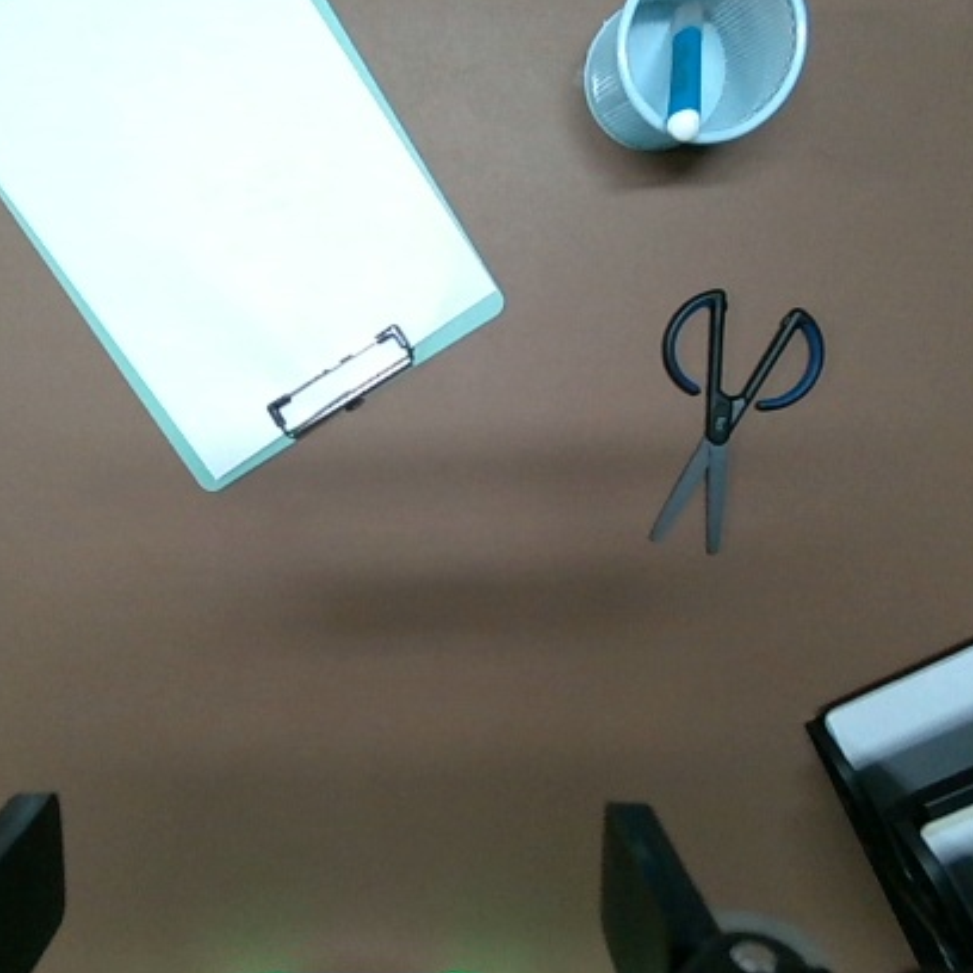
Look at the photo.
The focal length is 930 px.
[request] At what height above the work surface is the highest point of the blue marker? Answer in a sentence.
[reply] Measured up from the work surface, the highest point of the blue marker is at 11.5 cm.
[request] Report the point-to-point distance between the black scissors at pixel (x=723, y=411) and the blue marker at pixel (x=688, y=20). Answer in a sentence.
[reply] A straight line from the black scissors at pixel (x=723, y=411) to the blue marker at pixel (x=688, y=20) would be 22.3 cm long.
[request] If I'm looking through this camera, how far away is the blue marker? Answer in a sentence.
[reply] The blue marker sits 50.2 cm from the camera.
